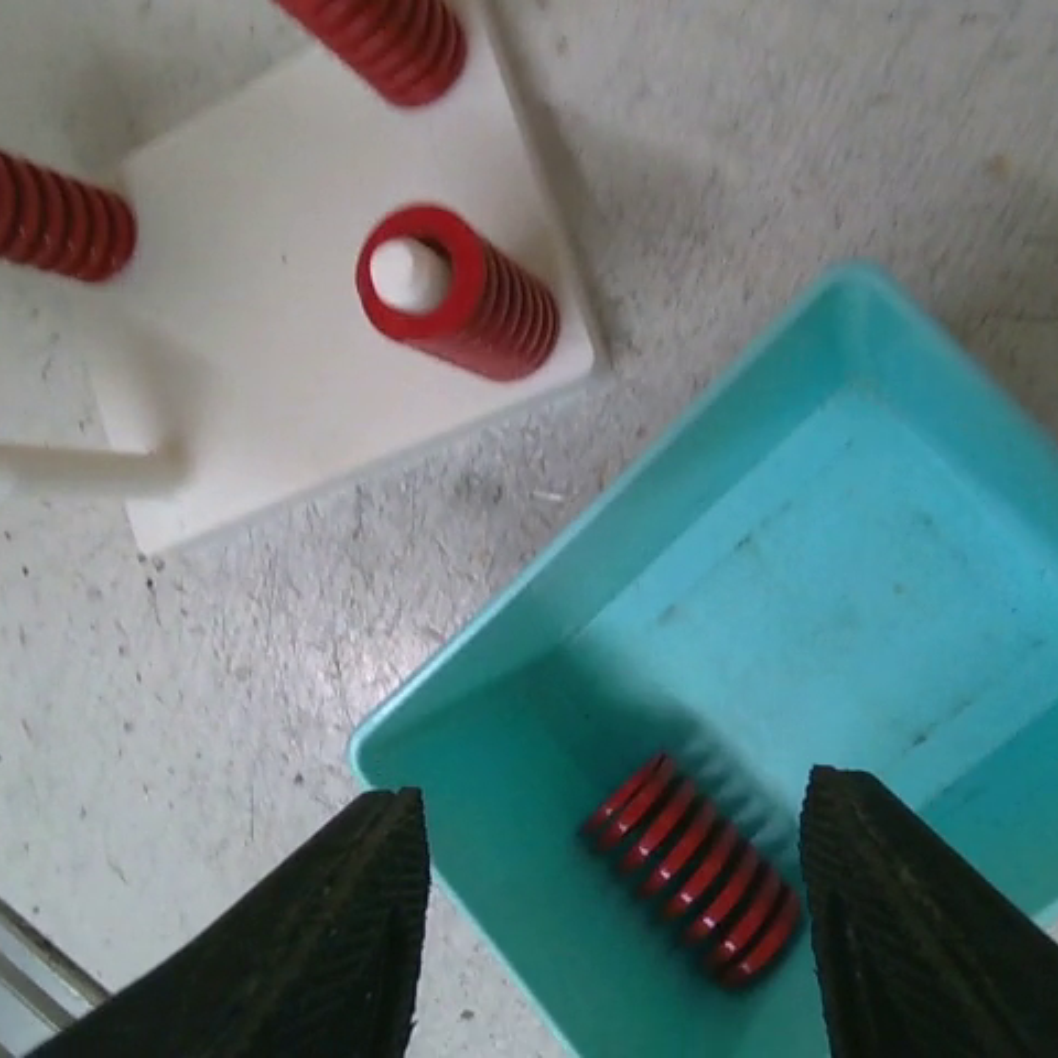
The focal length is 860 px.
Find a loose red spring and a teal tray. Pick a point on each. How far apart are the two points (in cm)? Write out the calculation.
Loose red spring: pixel (697, 867), depth ≈ 20.1 cm
Teal tray: pixel (951, 574), depth ≈ 20.7 cm
Offset in the image plane ≈ 9.3 cm
Depth offset = 20.7 − 20.1 = 0.6 cm
Total distance = √(offset in the image plane² + depth offset²) = √(9.3² + 0.6²) = 9.3 cm
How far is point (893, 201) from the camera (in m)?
0.211
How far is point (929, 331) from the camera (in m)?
0.145
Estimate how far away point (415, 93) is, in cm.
22.8
